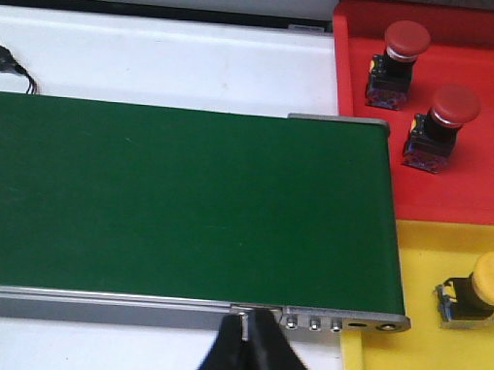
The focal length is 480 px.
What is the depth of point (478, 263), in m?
0.313
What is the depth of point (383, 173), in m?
0.351
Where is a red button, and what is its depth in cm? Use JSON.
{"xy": [406, 36], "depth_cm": 40.2}
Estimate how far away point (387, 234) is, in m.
0.328
